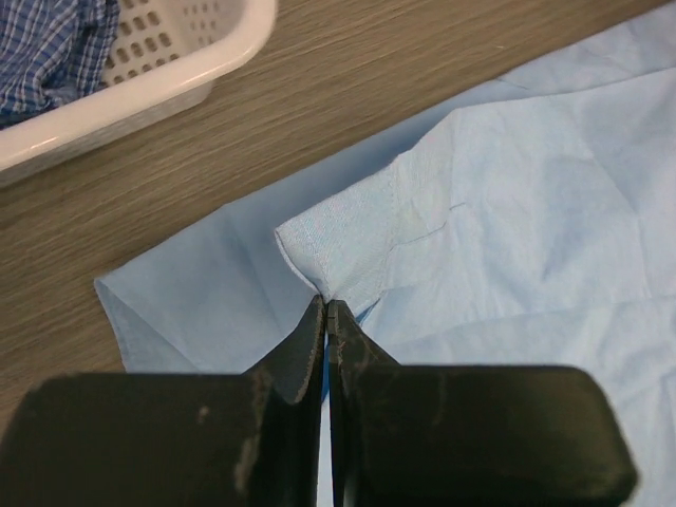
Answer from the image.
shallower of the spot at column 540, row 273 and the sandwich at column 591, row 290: not in frame
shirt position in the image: column 349, row 238
